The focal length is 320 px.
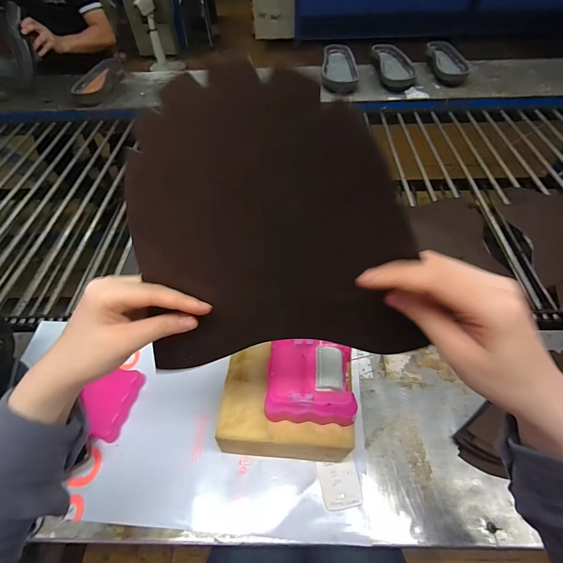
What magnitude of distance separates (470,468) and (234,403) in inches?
13.28

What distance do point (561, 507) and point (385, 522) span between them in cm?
23.9

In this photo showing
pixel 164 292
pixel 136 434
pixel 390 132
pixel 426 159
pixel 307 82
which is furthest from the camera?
pixel 390 132

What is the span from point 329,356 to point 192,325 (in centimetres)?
20.5

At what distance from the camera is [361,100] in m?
1.053

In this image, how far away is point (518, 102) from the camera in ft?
3.368

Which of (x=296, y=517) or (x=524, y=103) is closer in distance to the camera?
(x=296, y=517)

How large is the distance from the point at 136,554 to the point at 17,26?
1688 mm

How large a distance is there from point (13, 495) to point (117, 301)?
0.574 feet

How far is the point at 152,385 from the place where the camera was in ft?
1.704

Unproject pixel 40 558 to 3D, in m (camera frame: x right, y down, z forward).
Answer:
(-0.639, 0.734, 0.845)

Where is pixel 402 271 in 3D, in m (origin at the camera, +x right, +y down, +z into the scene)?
(0.071, -0.006, 0.187)

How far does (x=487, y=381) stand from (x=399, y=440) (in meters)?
0.315

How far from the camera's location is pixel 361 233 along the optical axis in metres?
0.184

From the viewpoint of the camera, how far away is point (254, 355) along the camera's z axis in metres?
0.441

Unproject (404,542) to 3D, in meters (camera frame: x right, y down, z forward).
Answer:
(0.153, 0.324, 0.397)

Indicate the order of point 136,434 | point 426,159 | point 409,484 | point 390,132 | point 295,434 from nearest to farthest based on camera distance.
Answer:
1. point 295,434
2. point 409,484
3. point 136,434
4. point 426,159
5. point 390,132

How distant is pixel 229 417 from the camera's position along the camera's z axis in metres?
0.399

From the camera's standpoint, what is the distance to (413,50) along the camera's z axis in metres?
1.200

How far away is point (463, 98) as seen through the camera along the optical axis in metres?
1.082

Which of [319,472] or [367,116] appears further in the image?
[367,116]

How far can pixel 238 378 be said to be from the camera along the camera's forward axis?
42.5cm

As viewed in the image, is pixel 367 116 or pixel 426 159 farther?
pixel 367 116
